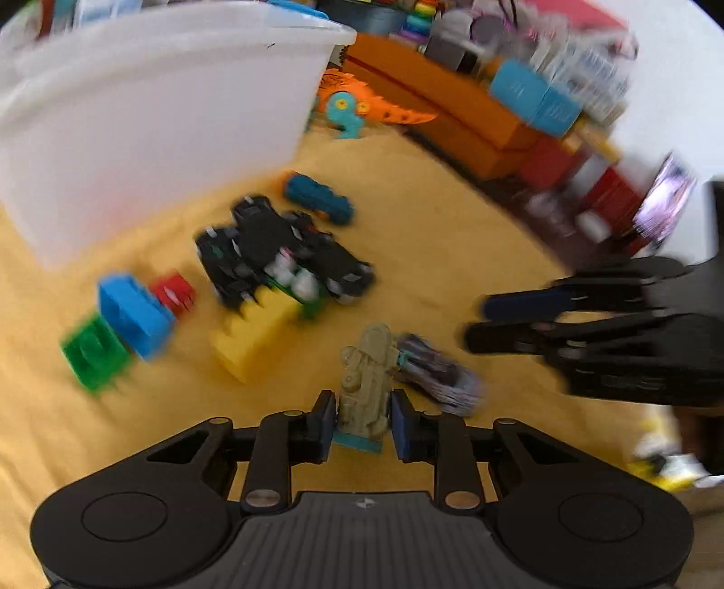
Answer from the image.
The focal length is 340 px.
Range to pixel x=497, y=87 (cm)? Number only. 31.8
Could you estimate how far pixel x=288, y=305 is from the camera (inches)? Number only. 6.8
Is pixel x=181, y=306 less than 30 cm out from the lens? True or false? True.
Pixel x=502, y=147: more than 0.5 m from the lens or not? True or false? False.
